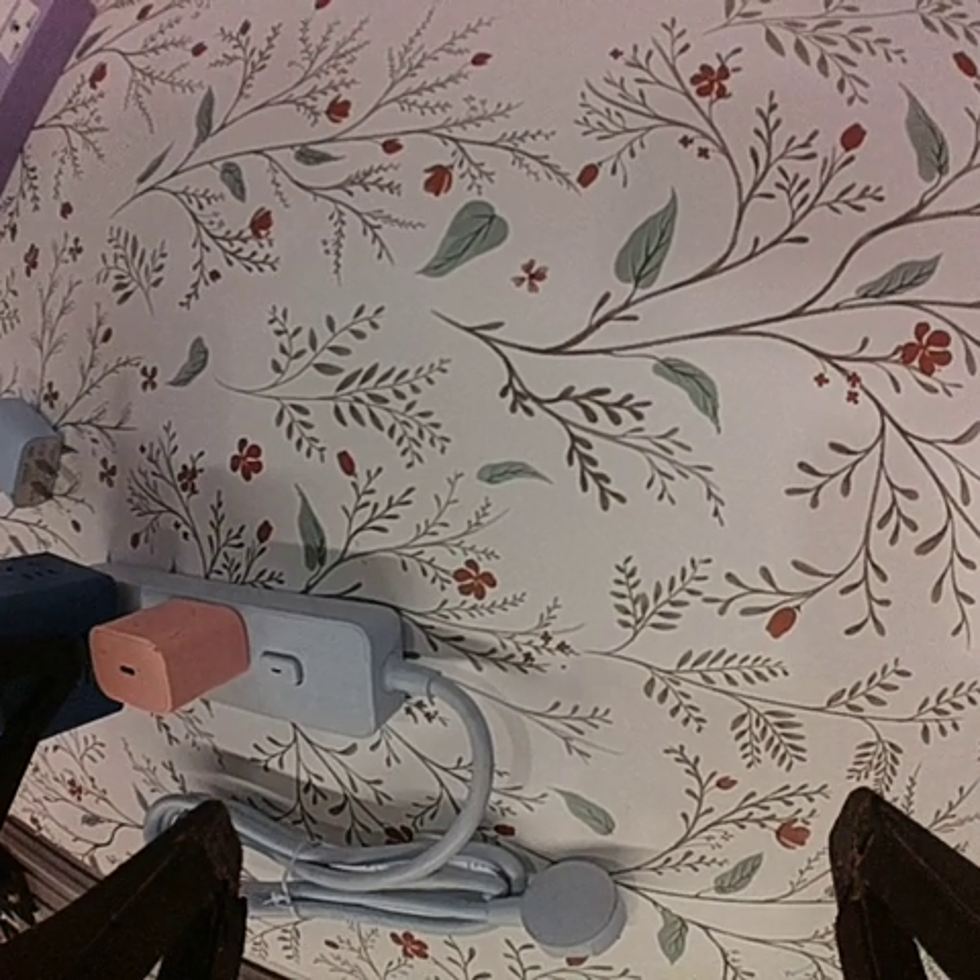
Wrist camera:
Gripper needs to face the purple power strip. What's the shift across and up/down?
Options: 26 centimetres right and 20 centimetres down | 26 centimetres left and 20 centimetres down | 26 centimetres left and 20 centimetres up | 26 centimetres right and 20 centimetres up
26 centimetres left and 20 centimetres up
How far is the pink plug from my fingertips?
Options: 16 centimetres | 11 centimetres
16 centimetres
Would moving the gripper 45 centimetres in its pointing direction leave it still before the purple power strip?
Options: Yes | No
No
